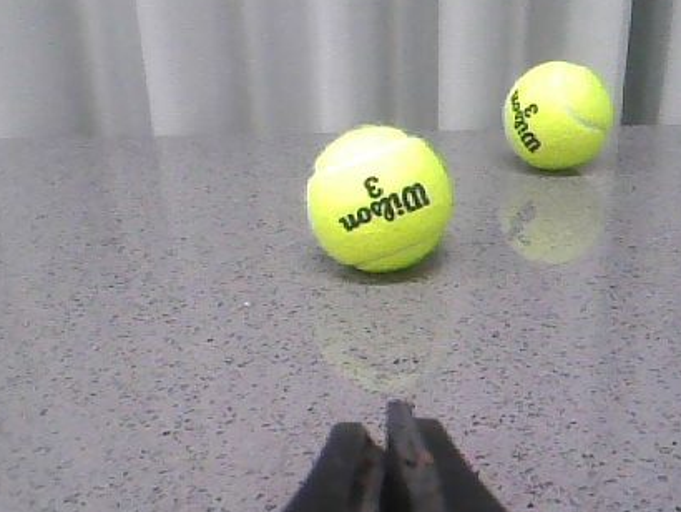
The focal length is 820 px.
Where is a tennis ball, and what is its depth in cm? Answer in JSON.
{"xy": [377, 198], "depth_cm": 34.0}
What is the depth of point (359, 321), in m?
0.335
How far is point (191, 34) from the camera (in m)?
0.589
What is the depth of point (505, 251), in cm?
40.1
